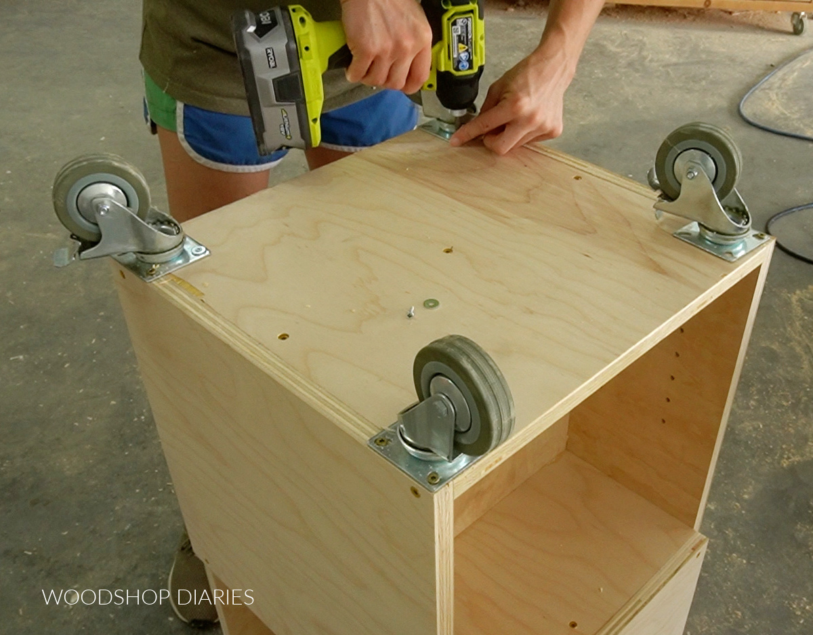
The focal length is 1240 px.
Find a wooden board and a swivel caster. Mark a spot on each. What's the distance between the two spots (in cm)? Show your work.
Wooden board: pixel (459, 253), depth ≈ 104.9 cm
Swivel caster: pixel (118, 218), depth ≈ 99.0 cm
Offset in the image plane ≈ 27.7 cm
Depth offset = 104.9 - 99.0 = 5.9 cm
Distance = sqrt(offset in the image plane^2 + depth offset^2) = sqrt(27.7^2 + 5.9^2) = 28.3 cm
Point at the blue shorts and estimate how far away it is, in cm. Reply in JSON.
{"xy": [241, 141], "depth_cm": 127.3}
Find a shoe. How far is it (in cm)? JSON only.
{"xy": [192, 586], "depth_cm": 142.0}
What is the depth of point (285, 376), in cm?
92.7
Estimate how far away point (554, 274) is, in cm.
102.0
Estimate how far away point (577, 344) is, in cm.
95.0
